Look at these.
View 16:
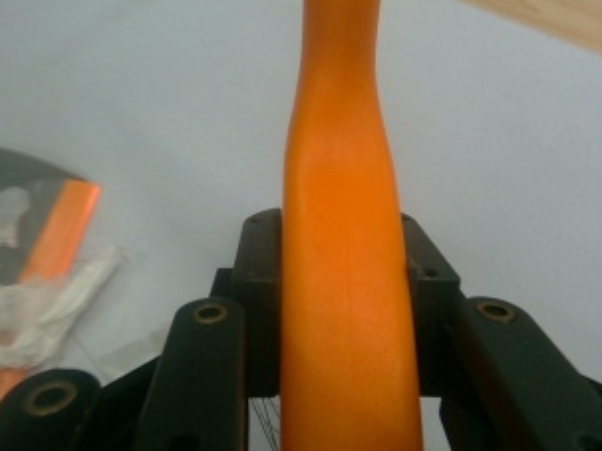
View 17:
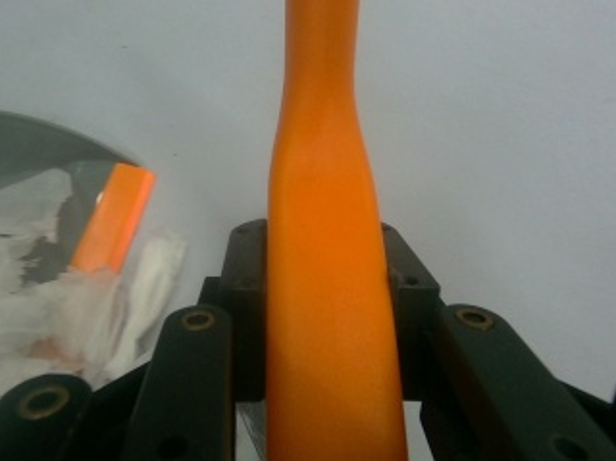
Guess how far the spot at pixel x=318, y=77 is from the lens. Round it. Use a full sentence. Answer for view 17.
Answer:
Looking through the camera, the spot at pixel x=318, y=77 is about 10cm away.
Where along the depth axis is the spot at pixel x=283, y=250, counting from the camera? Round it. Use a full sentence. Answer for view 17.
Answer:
The z-distance from the camera to the spot at pixel x=283, y=250 is 8cm.
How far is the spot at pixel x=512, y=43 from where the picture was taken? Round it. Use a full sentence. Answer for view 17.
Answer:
The z-distance from the camera to the spot at pixel x=512, y=43 is 21cm.
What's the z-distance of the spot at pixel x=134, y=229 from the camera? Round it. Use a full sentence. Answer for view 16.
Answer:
The estimated depth of the spot at pixel x=134, y=229 from the camera is 20cm.
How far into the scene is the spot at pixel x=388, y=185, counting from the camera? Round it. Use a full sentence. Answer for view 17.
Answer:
Along the camera's viewing axis, the spot at pixel x=388, y=185 is 17cm out.
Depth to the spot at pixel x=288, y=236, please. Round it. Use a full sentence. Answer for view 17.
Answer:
From the lens, the spot at pixel x=288, y=236 is about 8cm away.
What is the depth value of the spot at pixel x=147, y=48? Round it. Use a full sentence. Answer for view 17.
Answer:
Looking through the camera, the spot at pixel x=147, y=48 is about 21cm away.
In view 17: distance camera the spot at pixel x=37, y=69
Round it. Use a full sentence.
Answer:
Judging by eye, the spot at pixel x=37, y=69 is 21cm from the camera.
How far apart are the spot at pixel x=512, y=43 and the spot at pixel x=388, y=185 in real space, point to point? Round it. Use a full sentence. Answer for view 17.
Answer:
The actual distance between the spot at pixel x=512, y=43 and the spot at pixel x=388, y=185 is close to 10cm.
